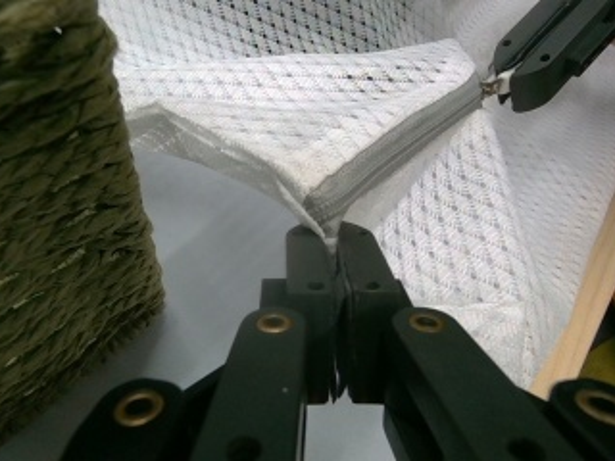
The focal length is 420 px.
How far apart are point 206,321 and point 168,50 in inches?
5.17

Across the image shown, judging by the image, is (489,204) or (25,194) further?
(489,204)

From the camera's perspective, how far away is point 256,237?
17.0 cm

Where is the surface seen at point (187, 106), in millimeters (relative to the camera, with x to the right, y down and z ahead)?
(-40, -41, 137)

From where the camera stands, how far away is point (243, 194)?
0.179m

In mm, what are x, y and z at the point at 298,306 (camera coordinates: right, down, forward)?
(-2, 15, 80)

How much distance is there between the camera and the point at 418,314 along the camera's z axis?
0.246 feet

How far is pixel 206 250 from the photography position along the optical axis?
161mm

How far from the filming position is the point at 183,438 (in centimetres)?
5.7

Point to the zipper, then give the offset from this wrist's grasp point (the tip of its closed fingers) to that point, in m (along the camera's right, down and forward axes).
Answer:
(402, 145), offset (0.029, -0.037, 0.031)

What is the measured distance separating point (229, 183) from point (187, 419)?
0.434ft

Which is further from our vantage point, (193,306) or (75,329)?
(193,306)

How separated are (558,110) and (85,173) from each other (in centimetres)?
28.2

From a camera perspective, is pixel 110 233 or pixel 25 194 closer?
pixel 25 194

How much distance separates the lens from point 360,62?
16.0 centimetres

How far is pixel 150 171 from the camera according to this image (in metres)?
0.174

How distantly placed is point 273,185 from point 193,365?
68 mm

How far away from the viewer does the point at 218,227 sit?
168 millimetres
